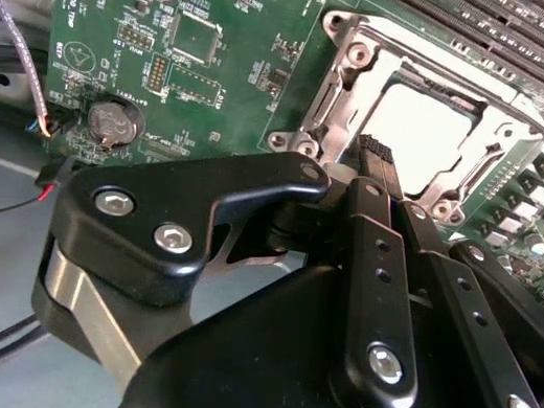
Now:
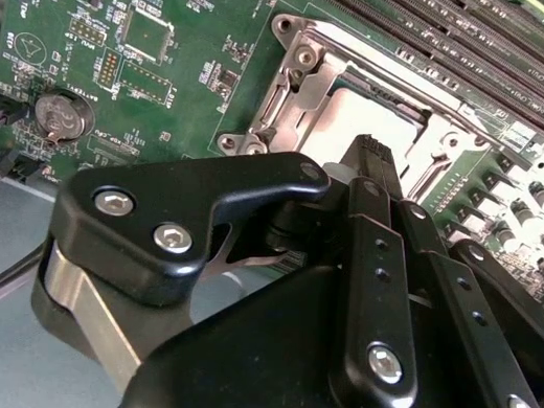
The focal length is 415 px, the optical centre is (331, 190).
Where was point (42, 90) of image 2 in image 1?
[92, 97]
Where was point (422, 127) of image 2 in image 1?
[476, 118]
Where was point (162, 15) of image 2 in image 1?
[210, 17]
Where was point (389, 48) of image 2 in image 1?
[444, 40]
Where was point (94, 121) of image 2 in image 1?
[145, 125]
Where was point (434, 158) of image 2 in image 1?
[487, 148]
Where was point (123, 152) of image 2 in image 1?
[174, 153]
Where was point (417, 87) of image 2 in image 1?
[472, 79]
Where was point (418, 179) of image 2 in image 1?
[471, 169]
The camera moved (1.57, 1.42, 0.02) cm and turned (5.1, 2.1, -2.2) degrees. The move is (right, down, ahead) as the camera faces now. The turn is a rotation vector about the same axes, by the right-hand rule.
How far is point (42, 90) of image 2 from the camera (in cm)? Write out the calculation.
In image 1: (92, 97)
Lens distortion: small
Corrected for the turn = (92, 97) rotated by (-5.1, -2.1, 2.2) degrees = (79, 124)
Shift in x = 79 - 42 = 37 px
Pixels from centre = 79 - 331 = -252 px
Depth = (focal length · move right - pixels from centre · move ahead) / shift = (415 · 1.57 - (-252) · 0.02) / 37 = (651.55 - (-5.04)) / 37 = 656.59 / 37 = 17.7 cm
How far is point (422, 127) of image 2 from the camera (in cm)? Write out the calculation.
In image 1: (476, 118)
Lens distortion: small
Corrected for the turn = (476, 118) rotated by (-5.1, -2.1, 2.2) degrees = (460, 161)
Shift in x = 460 - 422 = 38 px
Pixels from centre = 460 - 331 = 129 px
Depth = (focal length · move right - pixels from centre · move ahead) / shift = (415 · 1.57 - 129 · 0.02) / 38 = (651.55 - 2.58) / 38 = 648.97 / 38 = 17.1 cm
